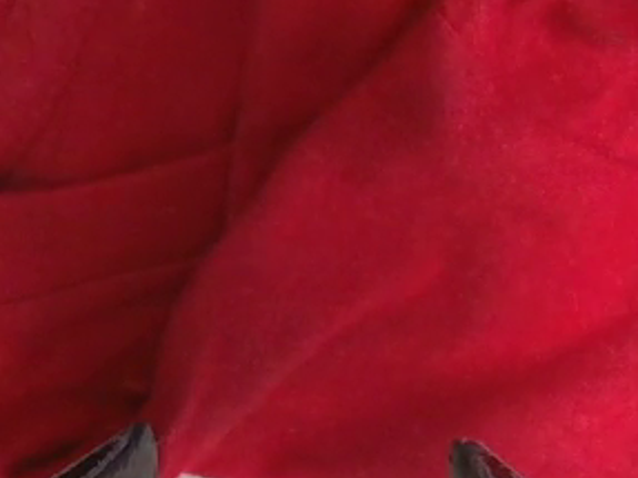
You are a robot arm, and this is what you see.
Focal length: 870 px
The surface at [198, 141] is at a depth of 14 cm.
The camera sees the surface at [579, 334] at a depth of 17 cm.
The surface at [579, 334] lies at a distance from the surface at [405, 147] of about 6 cm.
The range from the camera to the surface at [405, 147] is 14 cm.
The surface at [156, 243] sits 15 cm from the camera.
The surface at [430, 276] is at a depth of 16 cm.
